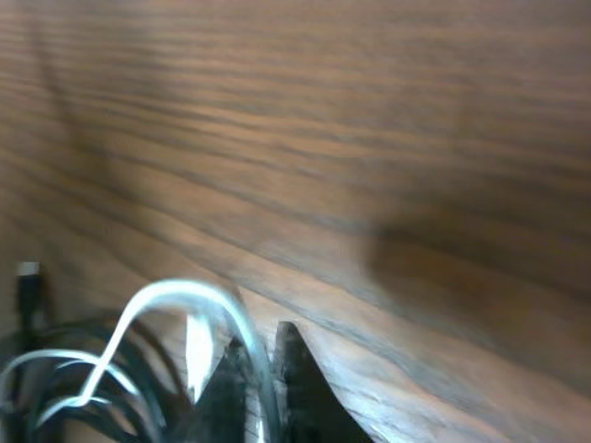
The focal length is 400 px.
- For my depth test, please say which of point column 377, row 389 and point column 90, row 118 is the farther object. Answer in JSON.
- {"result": "point column 90, row 118"}
- Need the closer of point column 287, row 351 and point column 121, row 240 to the camera. Answer in JSON.
- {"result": "point column 287, row 351"}
- Estimate the distance from the camera to point column 177, row 203. Measure in m. Answer in JSON.
- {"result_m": 0.165}
- Between point column 78, row 316 and point column 378, row 227, what's closest to the camera? Answer in JSON.
- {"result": "point column 378, row 227"}
